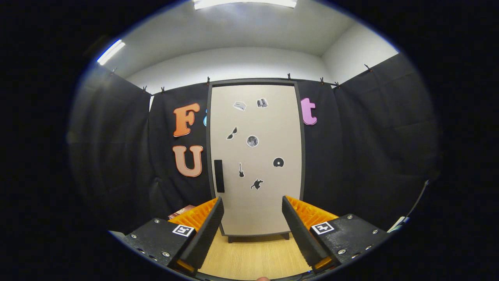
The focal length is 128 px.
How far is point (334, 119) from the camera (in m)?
1.026
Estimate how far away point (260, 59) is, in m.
1.419
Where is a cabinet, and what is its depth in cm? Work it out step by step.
Location: (255, 156)
Endpoints: (211, 161), (305, 156)
Size in the image = √((305 - 211)² + (161 - 156)²) = 94 px
Real size ≈ 35.8 cm
Distance = focal length · real size / size in the image = 128 · 35.8 / 94 = 48.7 cm
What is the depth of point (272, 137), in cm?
46.6
